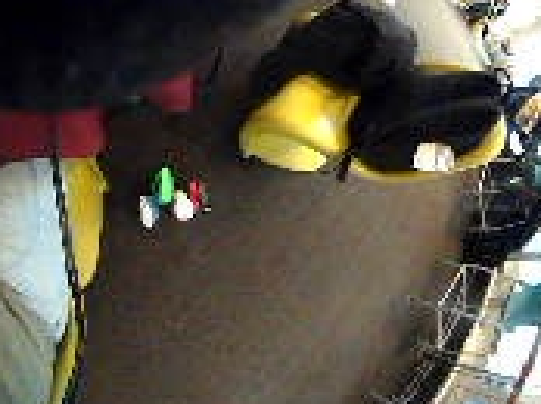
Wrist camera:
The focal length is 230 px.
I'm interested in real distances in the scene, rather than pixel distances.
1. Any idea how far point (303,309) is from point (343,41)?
118.1 centimetres
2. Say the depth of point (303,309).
116.7 centimetres
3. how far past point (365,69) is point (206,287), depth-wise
42.7 centimetres
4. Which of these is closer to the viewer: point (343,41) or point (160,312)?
Point (343,41)
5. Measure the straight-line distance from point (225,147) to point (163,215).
39.4 centimetres
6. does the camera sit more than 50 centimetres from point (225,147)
Yep
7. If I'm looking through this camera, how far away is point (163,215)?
91.3 centimetres
